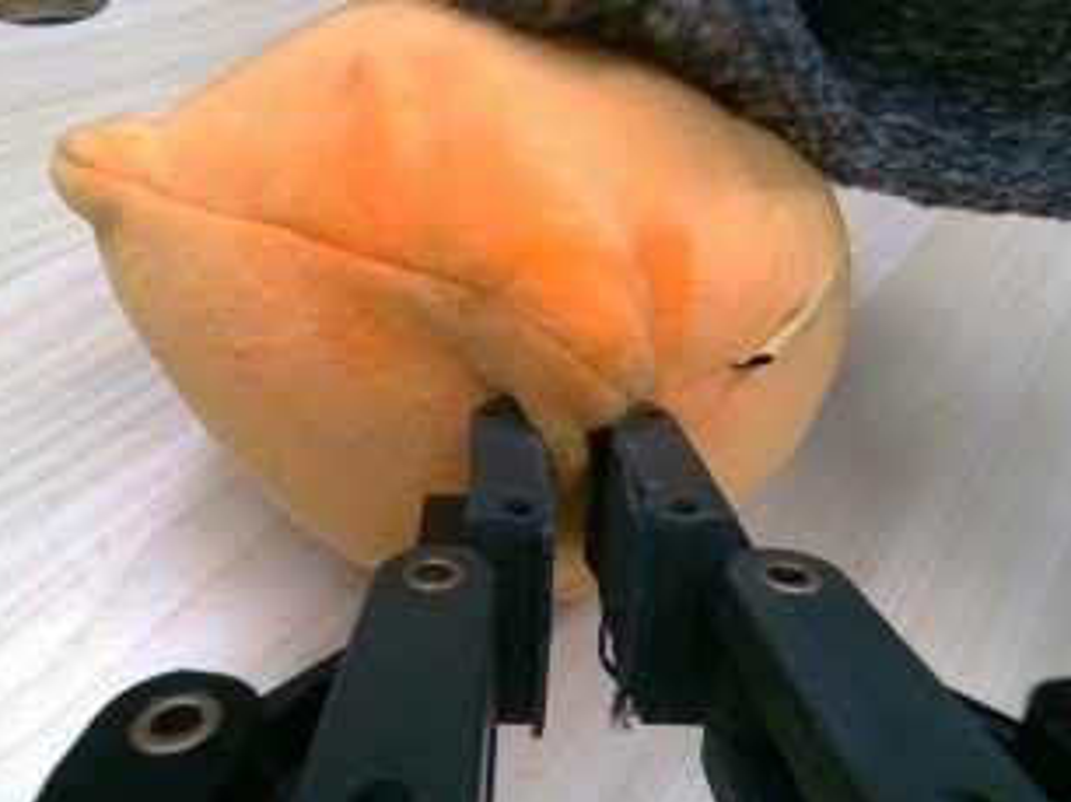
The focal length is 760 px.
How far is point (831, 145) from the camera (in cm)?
13.9
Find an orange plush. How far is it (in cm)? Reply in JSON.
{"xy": [446, 215], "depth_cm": 10.3}
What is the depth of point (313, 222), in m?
0.097
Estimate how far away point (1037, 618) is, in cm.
18.4
